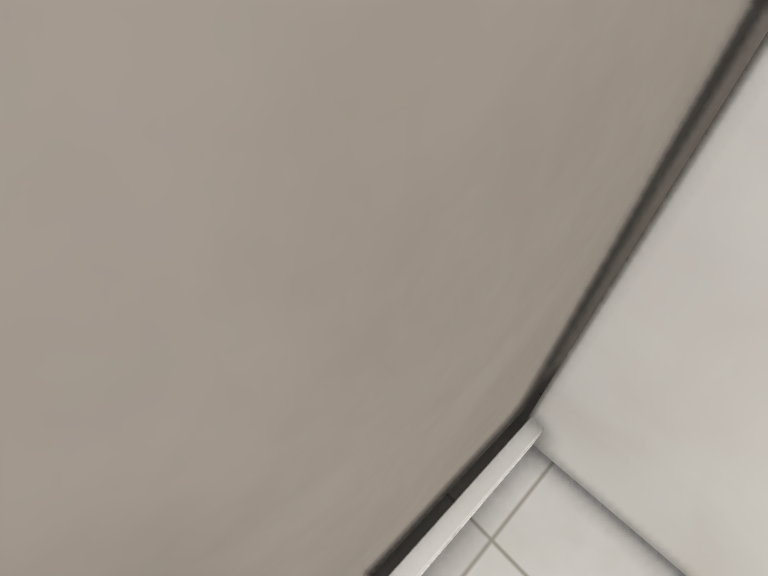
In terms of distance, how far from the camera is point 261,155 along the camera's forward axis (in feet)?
0.346

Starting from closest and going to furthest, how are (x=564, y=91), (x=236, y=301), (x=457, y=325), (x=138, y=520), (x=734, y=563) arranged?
(x=236, y=301) → (x=138, y=520) → (x=564, y=91) → (x=457, y=325) → (x=734, y=563)

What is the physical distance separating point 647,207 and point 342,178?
0.546m

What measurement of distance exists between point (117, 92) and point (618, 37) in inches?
8.75

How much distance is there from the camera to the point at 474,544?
0.738m

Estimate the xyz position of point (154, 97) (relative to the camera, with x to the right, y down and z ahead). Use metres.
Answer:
(-0.043, -0.036, 0.082)

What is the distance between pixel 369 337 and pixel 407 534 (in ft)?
2.143

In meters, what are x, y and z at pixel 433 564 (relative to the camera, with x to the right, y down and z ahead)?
(0.081, 0.452, 0.715)

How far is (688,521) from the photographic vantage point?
2.137ft

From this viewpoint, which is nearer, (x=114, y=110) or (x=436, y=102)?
(x=114, y=110)

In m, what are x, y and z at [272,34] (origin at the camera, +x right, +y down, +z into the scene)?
(-0.023, -0.052, 0.091)

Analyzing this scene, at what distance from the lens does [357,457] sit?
0.295m

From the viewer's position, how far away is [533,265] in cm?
33.1

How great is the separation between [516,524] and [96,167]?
85.5 cm

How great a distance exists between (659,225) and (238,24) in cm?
50.6

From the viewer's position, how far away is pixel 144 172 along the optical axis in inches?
3.47

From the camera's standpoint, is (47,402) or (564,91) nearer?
(47,402)

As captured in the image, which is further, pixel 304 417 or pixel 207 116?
pixel 304 417

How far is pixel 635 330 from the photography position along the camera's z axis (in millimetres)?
558

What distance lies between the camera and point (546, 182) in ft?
0.822

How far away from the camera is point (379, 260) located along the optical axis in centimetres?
17.1

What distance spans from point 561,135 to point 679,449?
1.872 ft

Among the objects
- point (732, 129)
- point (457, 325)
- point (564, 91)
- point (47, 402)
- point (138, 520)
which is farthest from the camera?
point (732, 129)
